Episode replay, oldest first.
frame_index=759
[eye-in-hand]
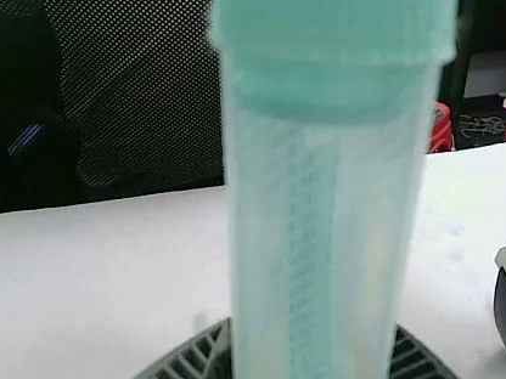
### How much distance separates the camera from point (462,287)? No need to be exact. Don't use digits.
thirty-seven centimetres

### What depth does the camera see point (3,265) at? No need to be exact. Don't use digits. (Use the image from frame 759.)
forty centimetres

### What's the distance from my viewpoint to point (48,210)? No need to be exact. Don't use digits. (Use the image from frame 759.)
forty-five centimetres

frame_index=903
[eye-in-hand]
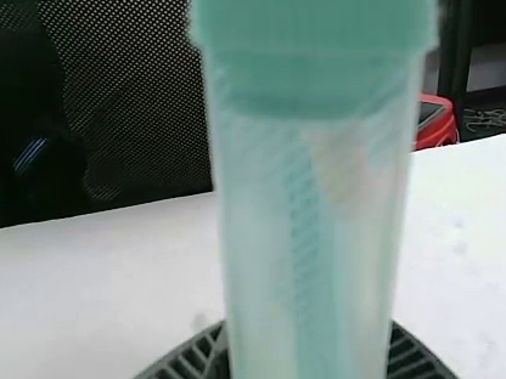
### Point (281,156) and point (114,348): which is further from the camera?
point (114,348)

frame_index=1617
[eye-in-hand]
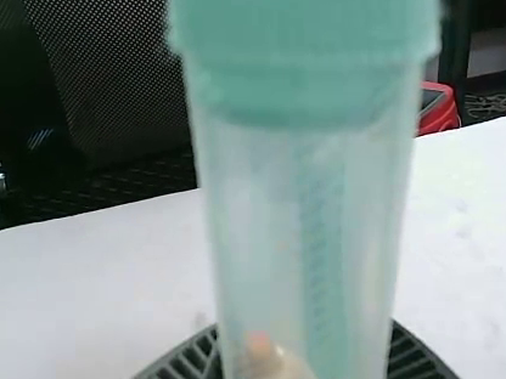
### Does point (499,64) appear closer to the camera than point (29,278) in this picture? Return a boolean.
false

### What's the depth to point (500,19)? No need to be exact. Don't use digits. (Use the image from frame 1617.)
two hundred fifteen centimetres

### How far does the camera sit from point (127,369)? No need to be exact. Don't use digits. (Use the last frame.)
thirty centimetres

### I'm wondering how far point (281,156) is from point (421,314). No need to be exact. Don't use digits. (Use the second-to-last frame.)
twenty-nine centimetres

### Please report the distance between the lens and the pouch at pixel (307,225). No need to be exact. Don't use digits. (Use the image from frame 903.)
nine centimetres

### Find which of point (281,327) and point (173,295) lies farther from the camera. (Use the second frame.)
point (173,295)

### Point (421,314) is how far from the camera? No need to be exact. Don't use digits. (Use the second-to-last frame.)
thirty-four centimetres

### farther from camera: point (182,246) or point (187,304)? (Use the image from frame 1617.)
point (182,246)

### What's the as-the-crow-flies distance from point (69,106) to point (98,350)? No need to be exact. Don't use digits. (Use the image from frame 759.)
thirty-six centimetres

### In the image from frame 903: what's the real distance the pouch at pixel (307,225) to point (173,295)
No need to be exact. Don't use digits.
twenty-seven centimetres

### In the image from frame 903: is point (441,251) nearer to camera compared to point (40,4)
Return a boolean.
true

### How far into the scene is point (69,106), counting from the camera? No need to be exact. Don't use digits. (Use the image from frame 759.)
sixty centimetres

